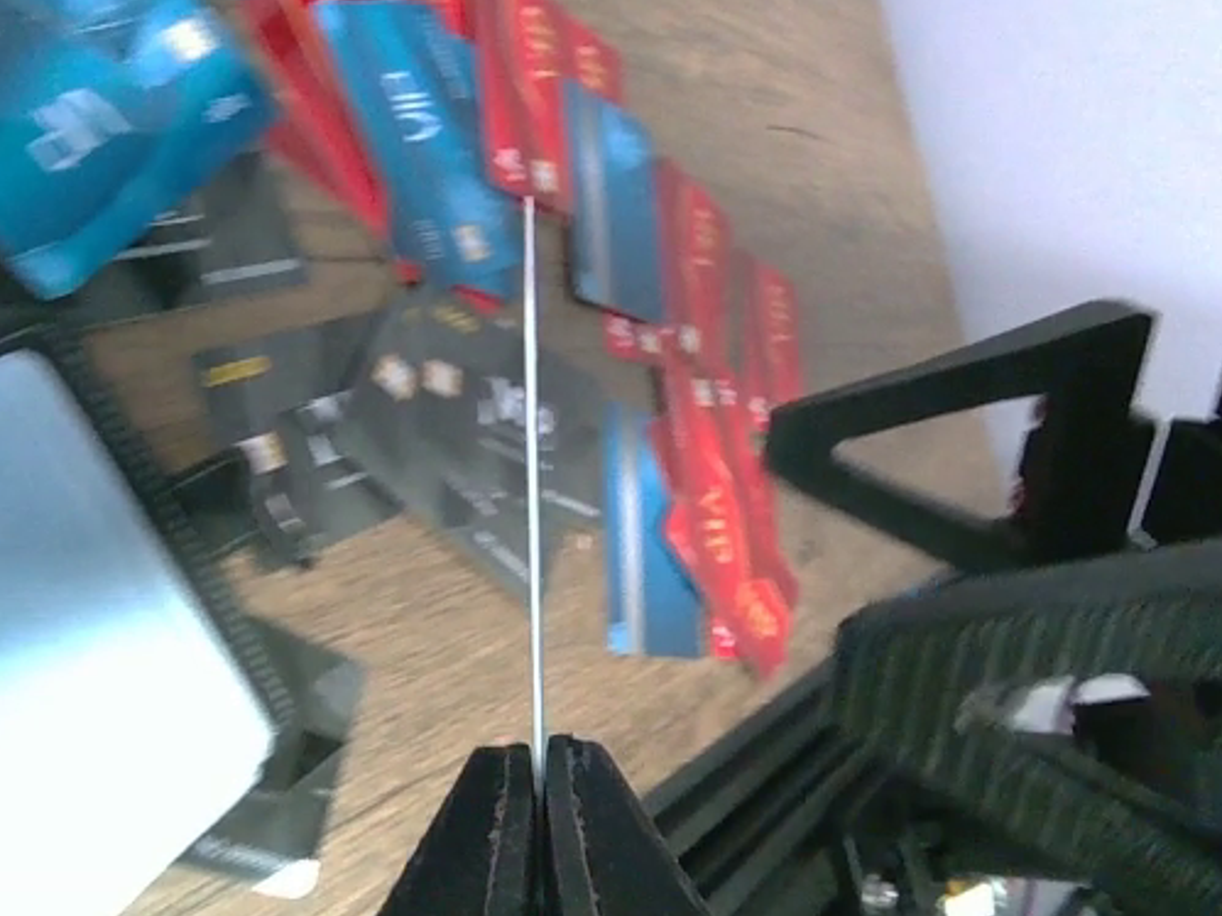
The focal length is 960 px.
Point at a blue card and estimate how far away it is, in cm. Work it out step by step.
Location: (407, 74)
Edges: (382, 1), (479, 289)
Apparent size = √((479 − 382)² + (289 − 1)²) = 304 px
True size ≈ 8.8 cm
Distance = focal length × true size / apparent size = 960 × 8.8 / 304 = 27.8 cm
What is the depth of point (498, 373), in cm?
28.9
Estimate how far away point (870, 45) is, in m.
0.610
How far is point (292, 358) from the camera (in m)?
0.235
